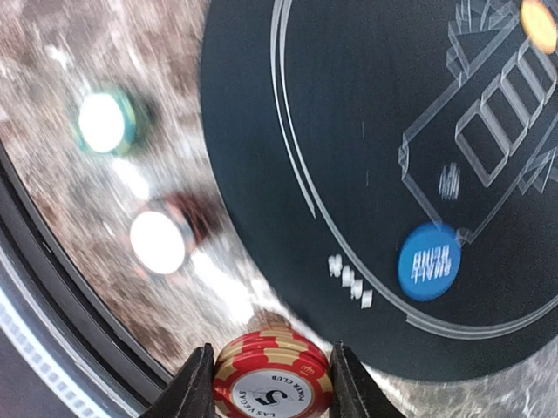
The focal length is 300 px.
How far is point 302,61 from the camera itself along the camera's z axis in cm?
16.4

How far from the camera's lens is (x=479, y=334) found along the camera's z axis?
0.186 metres

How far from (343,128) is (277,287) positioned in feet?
0.340

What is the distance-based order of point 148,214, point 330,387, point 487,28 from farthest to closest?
point 487,28 → point 148,214 → point 330,387

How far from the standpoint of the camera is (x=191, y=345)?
18.4cm

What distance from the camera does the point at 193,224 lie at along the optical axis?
0.146 meters

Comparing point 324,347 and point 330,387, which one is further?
point 324,347

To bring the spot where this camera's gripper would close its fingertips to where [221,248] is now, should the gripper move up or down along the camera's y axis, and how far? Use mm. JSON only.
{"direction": "up", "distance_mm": 28}

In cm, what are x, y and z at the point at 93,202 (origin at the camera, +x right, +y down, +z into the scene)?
(-11.7, -0.5, 17.4)

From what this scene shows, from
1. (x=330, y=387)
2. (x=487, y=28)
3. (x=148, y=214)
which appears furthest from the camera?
(x=487, y=28)

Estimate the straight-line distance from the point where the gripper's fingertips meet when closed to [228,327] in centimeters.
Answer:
9.7

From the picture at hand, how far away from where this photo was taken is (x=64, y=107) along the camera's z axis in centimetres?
16.7

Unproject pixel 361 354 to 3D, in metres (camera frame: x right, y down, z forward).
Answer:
(0.063, 0.101, 0.185)

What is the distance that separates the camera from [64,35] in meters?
0.160

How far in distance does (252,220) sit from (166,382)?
0.140 meters

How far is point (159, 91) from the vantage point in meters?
0.167

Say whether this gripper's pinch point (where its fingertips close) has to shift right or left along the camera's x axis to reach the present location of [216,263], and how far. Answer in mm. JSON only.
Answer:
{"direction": "left", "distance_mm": 34}

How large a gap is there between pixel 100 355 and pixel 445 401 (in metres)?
0.292

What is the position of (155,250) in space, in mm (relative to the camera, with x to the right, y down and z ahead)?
(-57, 20, 140)

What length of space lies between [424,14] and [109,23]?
222 millimetres

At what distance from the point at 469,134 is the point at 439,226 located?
2.68 inches

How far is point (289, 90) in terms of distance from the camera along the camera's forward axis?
16.6 centimetres

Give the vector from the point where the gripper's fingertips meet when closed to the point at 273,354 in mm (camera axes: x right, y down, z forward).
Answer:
(0, -9, -12)

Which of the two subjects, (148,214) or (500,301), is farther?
(500,301)

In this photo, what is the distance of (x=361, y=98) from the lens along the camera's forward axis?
16.7cm

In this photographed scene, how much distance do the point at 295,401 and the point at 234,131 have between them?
14.0 cm
